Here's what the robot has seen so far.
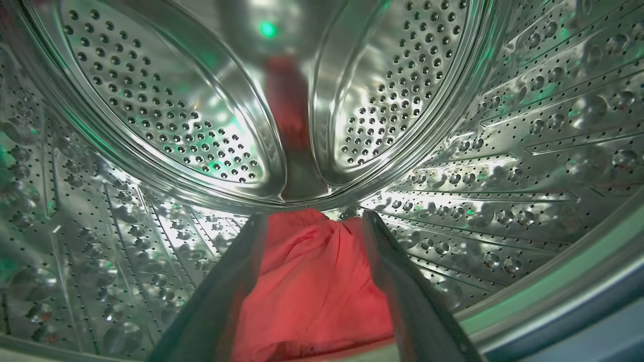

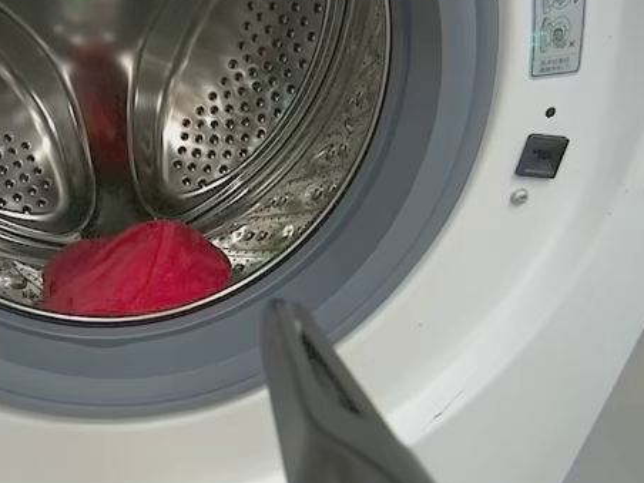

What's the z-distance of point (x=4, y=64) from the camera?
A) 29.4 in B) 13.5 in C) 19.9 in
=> C
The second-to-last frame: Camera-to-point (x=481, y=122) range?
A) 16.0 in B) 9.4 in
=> B
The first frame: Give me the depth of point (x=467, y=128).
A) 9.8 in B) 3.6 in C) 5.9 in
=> A
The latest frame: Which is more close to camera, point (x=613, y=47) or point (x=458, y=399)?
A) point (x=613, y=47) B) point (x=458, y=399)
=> A
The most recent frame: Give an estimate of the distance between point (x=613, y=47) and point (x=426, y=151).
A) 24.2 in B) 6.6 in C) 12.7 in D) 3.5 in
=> D
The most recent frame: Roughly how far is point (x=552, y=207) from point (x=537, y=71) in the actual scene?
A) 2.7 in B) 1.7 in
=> A
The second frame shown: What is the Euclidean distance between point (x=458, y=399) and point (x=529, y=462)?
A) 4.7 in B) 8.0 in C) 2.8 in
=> C
